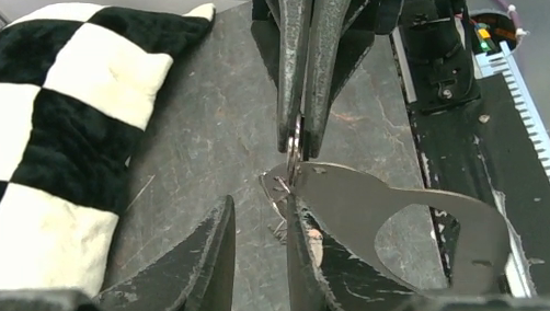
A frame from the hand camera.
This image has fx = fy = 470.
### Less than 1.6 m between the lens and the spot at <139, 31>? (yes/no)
Yes.

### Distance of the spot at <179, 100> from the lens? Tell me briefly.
Roughly 0.773 m.

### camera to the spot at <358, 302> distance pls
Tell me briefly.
About 0.073 m from the camera.

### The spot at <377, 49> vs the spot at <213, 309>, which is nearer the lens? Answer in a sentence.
The nearer one is the spot at <213, 309>.

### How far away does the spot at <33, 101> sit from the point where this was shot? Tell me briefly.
About 0.613 m from the camera.

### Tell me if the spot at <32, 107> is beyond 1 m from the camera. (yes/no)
No.

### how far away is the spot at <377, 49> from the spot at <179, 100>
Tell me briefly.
Roughly 0.325 m in a straight line.

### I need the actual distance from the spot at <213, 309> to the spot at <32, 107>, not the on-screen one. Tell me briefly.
0.613 m

